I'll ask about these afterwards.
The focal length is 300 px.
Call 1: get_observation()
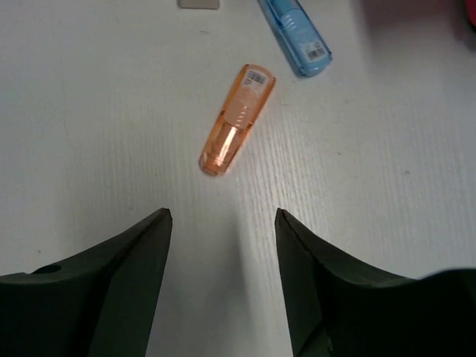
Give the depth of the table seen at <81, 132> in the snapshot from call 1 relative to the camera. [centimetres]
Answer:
22.0 cm
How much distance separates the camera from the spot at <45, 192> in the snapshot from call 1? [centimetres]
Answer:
21.4 cm
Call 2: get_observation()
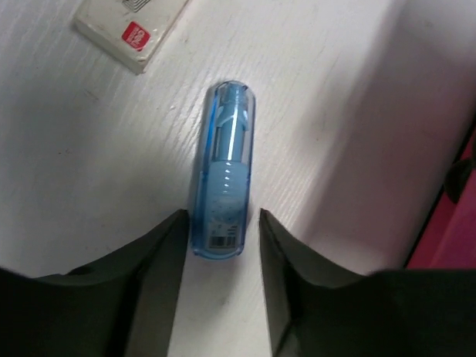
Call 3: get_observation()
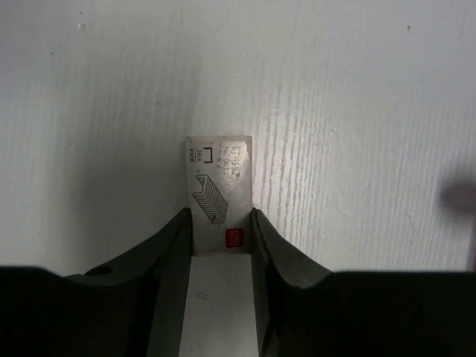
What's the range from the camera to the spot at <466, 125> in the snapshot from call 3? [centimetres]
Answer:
16.0 cm
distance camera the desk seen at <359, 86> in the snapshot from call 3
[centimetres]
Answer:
15.4 cm
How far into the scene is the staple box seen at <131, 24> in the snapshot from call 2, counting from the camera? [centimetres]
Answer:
11.5 cm
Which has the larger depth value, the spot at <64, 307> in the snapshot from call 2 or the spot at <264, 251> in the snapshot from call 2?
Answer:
the spot at <264, 251> in the snapshot from call 2
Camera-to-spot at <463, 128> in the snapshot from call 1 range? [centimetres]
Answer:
23.8 cm
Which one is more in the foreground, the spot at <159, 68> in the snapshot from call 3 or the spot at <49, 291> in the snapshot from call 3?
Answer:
the spot at <49, 291> in the snapshot from call 3
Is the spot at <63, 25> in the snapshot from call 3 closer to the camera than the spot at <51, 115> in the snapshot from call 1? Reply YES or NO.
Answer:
YES
